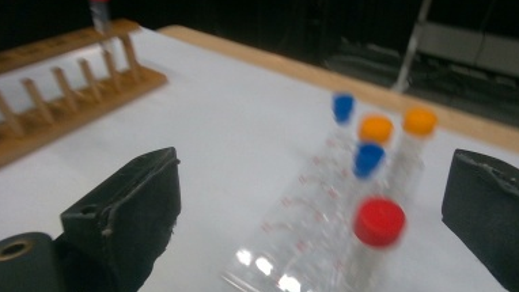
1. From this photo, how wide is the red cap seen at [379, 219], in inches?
Best guess: 0.7in.
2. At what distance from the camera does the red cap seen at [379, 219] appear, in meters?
0.123m or so.
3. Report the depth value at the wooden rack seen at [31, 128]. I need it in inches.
Approximately 13.3in.
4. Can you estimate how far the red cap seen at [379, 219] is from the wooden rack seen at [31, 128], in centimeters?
That's roughly 39.6cm.
